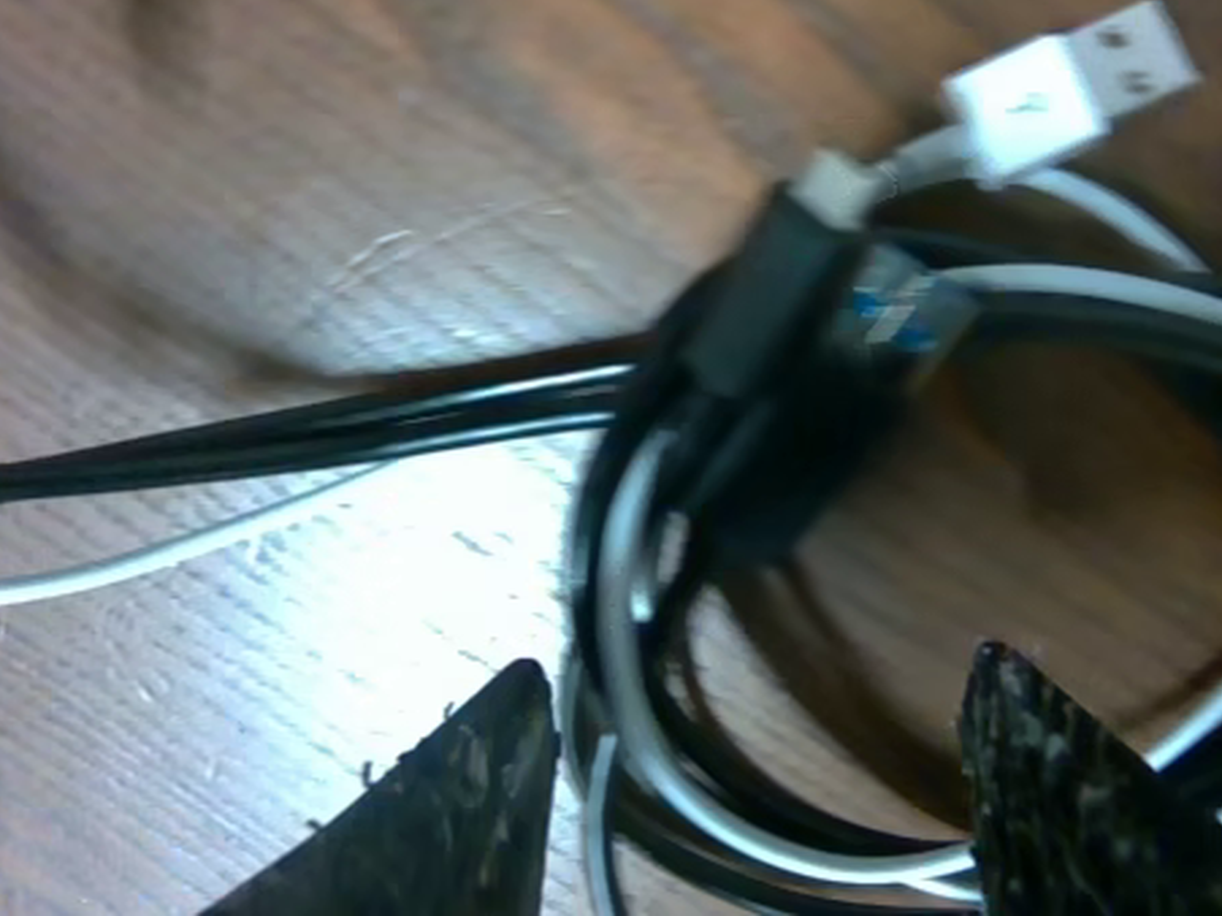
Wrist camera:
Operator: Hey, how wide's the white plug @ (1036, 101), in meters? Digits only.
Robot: 0.013
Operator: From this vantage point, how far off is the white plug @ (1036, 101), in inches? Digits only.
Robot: 4.0
